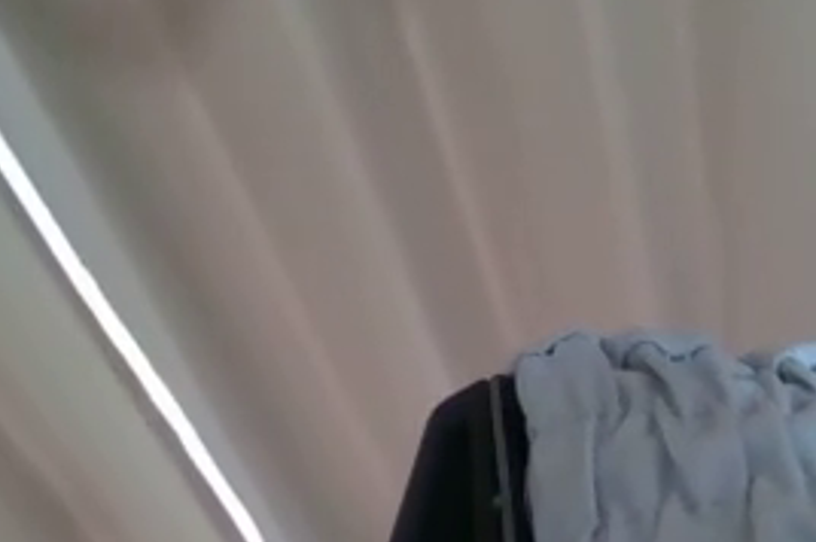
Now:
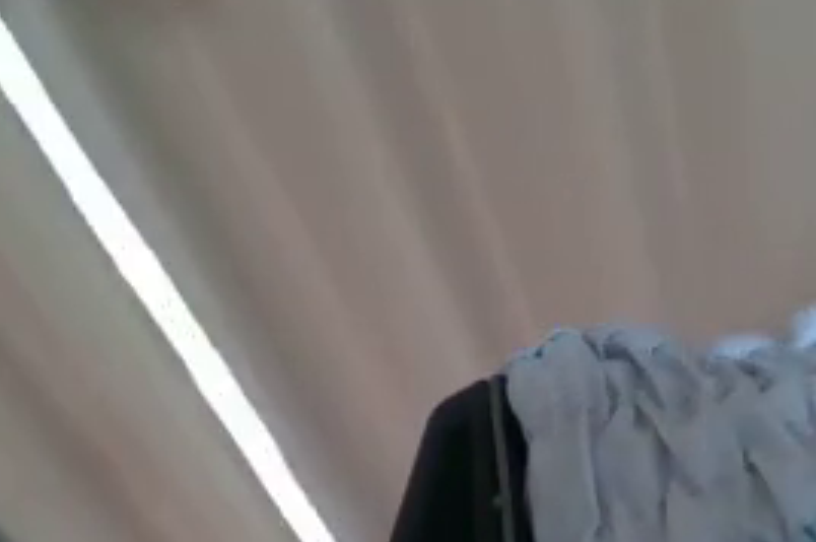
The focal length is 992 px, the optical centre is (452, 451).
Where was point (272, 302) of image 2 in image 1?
[259, 365]
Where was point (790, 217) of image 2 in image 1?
[813, 291]
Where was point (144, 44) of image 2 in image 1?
[129, 94]
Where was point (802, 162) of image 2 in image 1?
out of view
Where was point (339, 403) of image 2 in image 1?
[327, 468]
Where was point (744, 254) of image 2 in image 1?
[763, 326]
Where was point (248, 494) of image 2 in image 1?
out of view
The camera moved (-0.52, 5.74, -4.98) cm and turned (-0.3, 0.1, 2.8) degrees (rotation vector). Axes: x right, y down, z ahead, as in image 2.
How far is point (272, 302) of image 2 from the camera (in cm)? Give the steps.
Same point in image 1: (259, 365)
Lens distortion: small
Corrected for the turn = (259, 365) rotated by (0.3, -0.1, -2.8) degrees = (253, 369)
Shift in y = 369 - 302 = 67 px
Pixels from centre = 369 - 451 = -82 px
Depth = (focal length × move down - pixels from centre × move ahead) / shift = (992 × 5.74 - (-82) × (-4.98)) / 67 = (5694.08 - 408.36) / 67 = 5285.72 / 67 = 78.9 cm
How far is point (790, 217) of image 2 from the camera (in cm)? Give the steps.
Same point in image 1: (813, 291)
Lens distortion: small
Corrected for the turn = (813, 291) rotated by (0.3, -0.1, -2.8) degrees = (803, 268)
Shift in y = 268 - 217 = 51 px
Pixels from centre = 268 - 451 = -183 px
Depth = (focal length × move down - pixels from centre × move ahead) / shift = (992 × 5.74 - (-183) × (-4.98)) / 51 = (5694.08 - 911.34) / 51 = 4782.74 / 51 = 93.8 cm
